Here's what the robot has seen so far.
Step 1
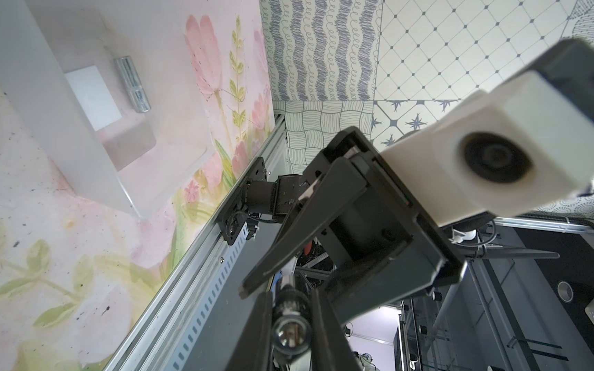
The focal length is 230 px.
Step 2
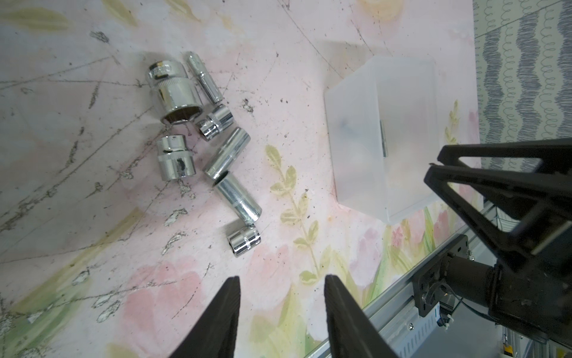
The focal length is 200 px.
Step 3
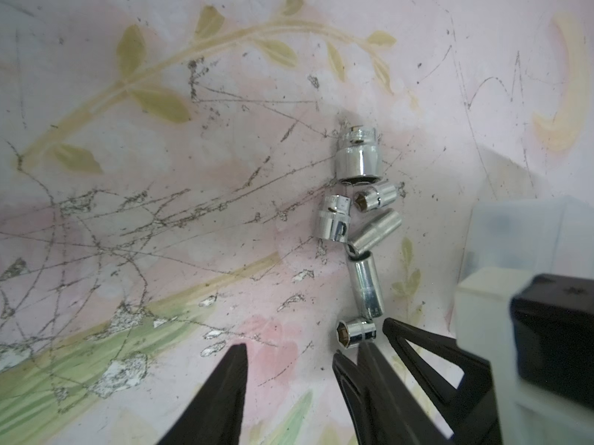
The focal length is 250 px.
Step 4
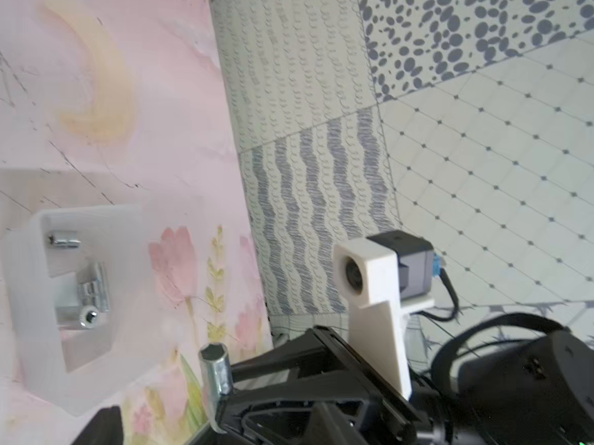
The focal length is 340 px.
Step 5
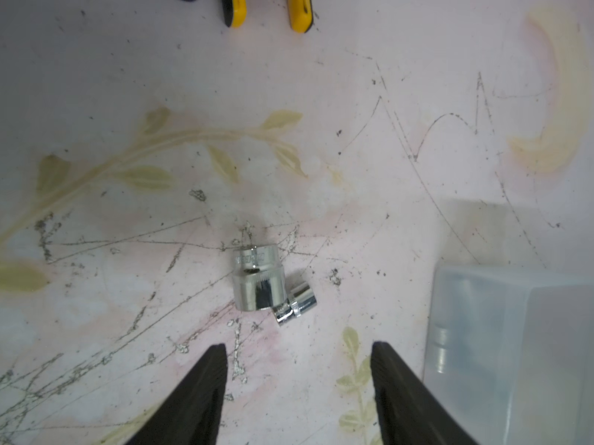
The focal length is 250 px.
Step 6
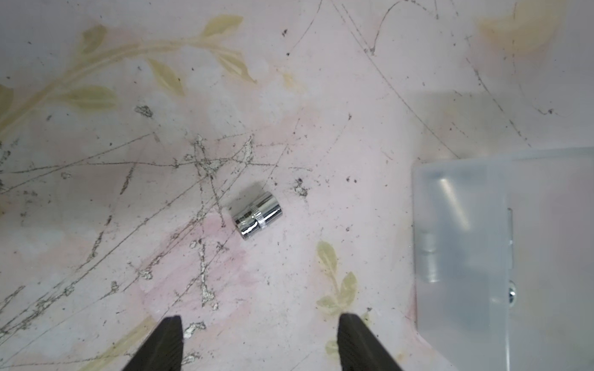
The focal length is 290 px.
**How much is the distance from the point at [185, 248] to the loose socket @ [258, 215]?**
4.9 cm

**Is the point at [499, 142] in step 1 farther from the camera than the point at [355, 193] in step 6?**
no

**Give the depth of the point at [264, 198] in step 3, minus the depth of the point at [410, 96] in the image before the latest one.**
-3.0 cm

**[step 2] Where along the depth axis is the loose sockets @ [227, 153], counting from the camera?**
16.9 cm

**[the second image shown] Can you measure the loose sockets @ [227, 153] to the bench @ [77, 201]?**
10.3 cm

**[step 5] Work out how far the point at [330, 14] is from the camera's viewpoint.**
16.9 cm

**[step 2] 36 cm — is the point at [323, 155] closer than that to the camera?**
yes

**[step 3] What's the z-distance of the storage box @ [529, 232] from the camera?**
20.2 cm

